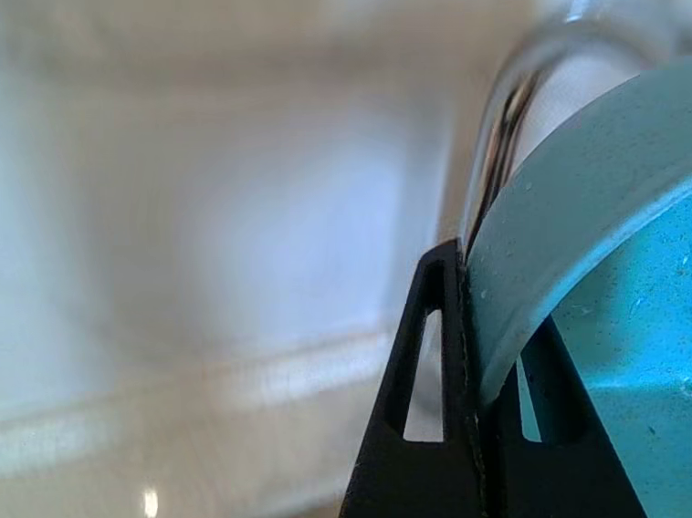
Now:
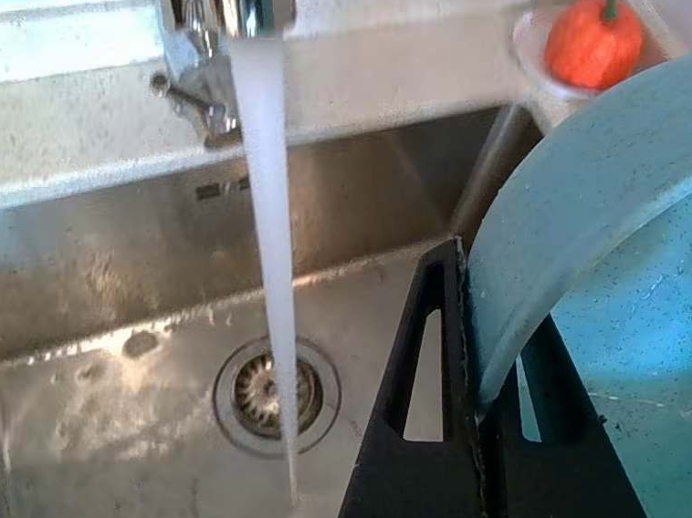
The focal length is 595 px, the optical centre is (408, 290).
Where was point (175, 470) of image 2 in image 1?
out of view
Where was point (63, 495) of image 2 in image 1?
out of view
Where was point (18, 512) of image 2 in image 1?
out of view
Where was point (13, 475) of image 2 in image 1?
out of view
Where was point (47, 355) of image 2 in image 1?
out of view
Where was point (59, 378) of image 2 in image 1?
out of view
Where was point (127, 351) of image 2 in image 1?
out of view
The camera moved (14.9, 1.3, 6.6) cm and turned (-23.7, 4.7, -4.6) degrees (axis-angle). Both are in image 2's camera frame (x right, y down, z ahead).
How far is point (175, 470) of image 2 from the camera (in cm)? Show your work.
Match in image 1: out of view, so can't triangulate
Depth by eye ≈ 51.0 cm
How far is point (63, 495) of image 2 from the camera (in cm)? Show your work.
Match in image 1: out of view, so can't triangulate
Depth by eye ≈ 48.5 cm
